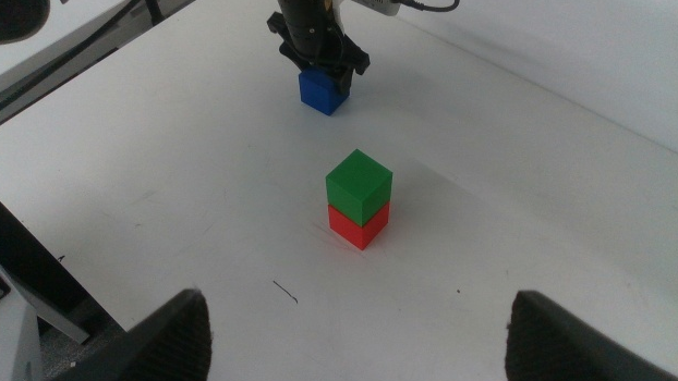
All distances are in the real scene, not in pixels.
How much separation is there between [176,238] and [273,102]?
23.1cm

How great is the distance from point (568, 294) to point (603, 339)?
0.482 meters

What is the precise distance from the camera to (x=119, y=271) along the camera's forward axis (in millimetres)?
551

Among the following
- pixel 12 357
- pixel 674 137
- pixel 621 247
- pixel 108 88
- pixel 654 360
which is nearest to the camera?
pixel 12 357

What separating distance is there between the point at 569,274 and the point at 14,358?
54.6cm

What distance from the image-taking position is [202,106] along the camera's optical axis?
683 millimetres

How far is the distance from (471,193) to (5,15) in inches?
19.03

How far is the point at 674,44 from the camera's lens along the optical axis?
1.819 feet

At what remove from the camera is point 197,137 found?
654 mm

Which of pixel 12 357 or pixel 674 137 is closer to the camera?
pixel 12 357

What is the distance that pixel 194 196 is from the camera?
60.4 centimetres

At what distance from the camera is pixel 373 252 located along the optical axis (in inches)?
21.91

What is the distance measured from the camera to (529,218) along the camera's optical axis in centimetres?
57.8

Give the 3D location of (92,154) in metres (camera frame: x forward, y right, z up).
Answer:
(0.644, -0.322, 0.048)

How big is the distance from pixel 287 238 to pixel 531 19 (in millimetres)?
433

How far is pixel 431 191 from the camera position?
1.968ft

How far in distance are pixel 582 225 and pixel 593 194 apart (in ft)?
0.161

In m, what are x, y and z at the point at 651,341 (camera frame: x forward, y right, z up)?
(0.498, 0.313, -0.151)

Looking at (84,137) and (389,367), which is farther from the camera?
(84,137)

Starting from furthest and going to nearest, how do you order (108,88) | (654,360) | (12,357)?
(108,88) > (654,360) > (12,357)

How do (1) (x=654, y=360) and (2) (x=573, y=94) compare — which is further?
(2) (x=573, y=94)

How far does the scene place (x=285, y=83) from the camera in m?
0.702

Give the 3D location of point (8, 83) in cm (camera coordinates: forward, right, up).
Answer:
(73.7, -49.6, 16.1)
